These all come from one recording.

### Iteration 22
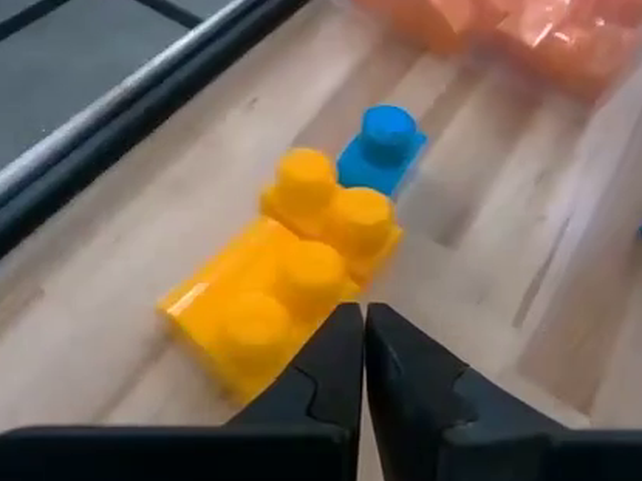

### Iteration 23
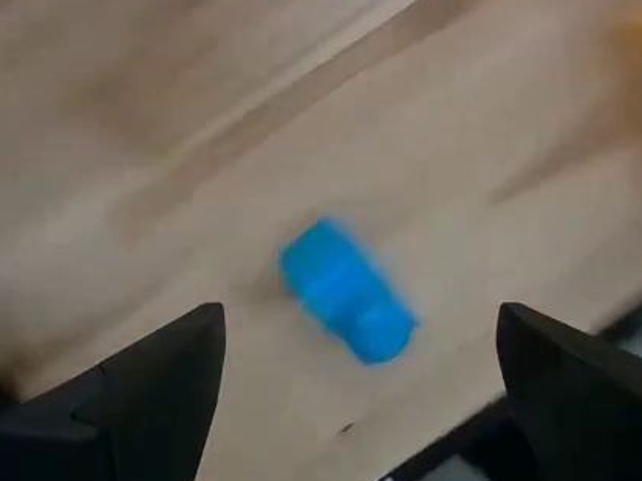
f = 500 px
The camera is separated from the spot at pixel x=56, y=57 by 18.7 cm.
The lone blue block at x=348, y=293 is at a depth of 21.0 cm.
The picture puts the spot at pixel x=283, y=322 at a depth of 25.6 cm.
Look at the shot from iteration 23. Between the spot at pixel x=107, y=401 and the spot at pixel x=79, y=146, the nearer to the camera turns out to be the spot at pixel x=107, y=401.
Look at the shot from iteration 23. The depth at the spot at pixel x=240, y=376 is 26.0 cm.
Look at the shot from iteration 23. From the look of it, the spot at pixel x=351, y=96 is 22.5 cm from the camera.
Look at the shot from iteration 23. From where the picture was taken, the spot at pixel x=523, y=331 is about 9.3 cm away.
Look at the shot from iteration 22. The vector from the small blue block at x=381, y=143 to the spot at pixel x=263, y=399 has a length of 19.1 cm.
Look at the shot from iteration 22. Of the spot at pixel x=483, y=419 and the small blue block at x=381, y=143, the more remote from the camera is the small blue block at x=381, y=143.
